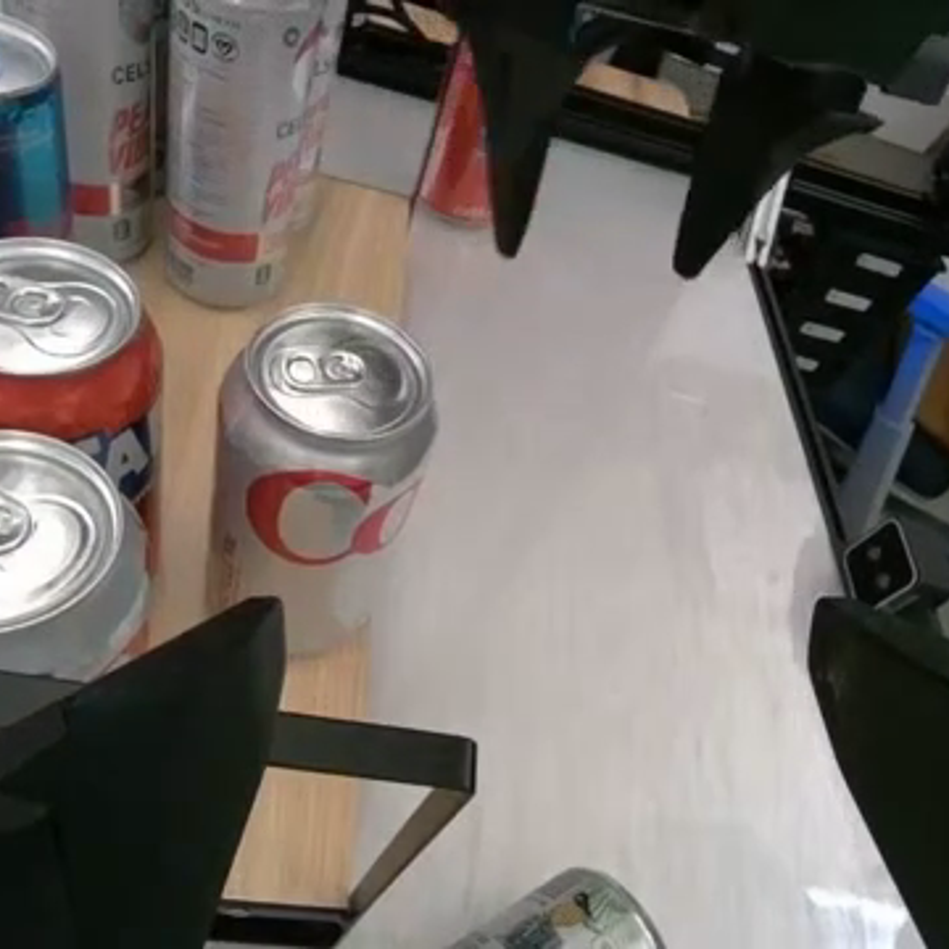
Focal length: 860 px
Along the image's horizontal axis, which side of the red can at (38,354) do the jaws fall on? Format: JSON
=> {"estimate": "right"}
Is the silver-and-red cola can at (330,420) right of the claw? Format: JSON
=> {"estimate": false}
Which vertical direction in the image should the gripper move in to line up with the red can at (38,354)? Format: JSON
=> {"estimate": "up"}
